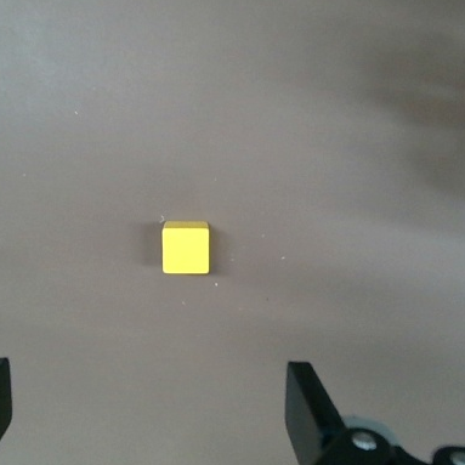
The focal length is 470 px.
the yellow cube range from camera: 0.501 m
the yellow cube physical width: 0.049 m
